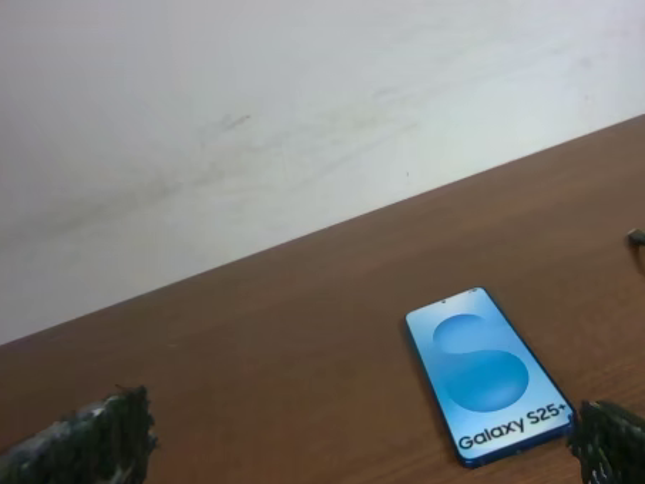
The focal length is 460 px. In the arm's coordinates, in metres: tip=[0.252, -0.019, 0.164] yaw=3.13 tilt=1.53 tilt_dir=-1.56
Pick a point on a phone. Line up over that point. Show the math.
Phone: pixel (506, 406)
Going straight down, the gripper lands: below the image
Gap right in the image ≈ 0.035 m
Gap up in the image ≈ 0.147 m
Image right, in the arm's axes = (cos(yaw), sin(yaw)) = (cos(3.13), sin(3.13)) = (-1.000, 0.012)
Image up, in the arm's axes = (-sin(yaw), cos(yaw)) = (-0.012, -1.000)
Move = gap right × image right + gap up × image up = 0.035 × (-1.000, 0.012) + 0.147 × (-0.012, -1.000) = (-0.037, -0.147) m
New position = tip + move = (0.252, -0.019) + (-0.037, -0.147) = (0.215, -0.166) m
Length of the move = √((-0.037)² + (-0.147)²) = 0.152 m
Lined up before the move (within 0.02 m)? 0.152 ≥ 0.02, so no
